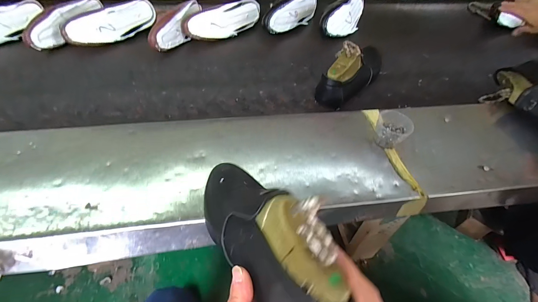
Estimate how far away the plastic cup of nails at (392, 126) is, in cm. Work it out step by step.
Edges: (375, 128), (414, 128)
Real span ~ 7.4 cm
Apparent span = 414 - 375 = 39 px
Focal length ~ 280 px
Depth = focal length * real span / apparent span = 280 * 7.4 / 39 = 53.1 cm
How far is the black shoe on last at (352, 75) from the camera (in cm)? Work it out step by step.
Edges: (370, 46), (328, 108)
Real span ~ 18.2 cm
Apparent span = sqrt((370 - 328)**2 + (108 - 46)**2) = 75 px
Depth = focal length * real span / apparent span = 280 * 18.2 / 75 = 67.9 cm
